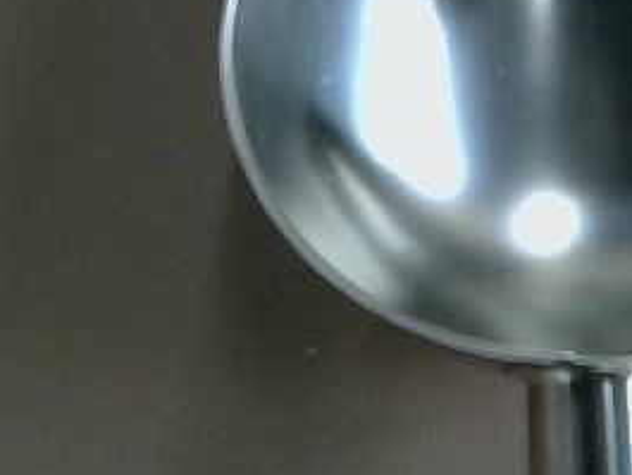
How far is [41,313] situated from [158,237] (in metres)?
0.022

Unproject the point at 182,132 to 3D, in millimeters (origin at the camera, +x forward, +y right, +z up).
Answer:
(189, -22, 18)

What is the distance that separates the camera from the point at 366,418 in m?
0.178

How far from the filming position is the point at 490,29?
0.153m

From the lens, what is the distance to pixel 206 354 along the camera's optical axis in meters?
0.184

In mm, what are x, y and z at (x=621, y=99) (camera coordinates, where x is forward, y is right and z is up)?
(149, 42, 19)

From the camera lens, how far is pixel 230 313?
184 millimetres

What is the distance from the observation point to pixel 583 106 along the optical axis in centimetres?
15.0

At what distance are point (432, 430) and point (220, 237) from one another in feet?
0.153

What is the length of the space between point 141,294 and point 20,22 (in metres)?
0.052

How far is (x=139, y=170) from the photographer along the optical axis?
189mm

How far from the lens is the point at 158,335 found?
0.185m

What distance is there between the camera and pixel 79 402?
18.7 centimetres

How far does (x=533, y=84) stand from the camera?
0.496 ft

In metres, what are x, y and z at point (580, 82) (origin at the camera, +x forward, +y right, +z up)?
(0.150, 0.037, 0.022)
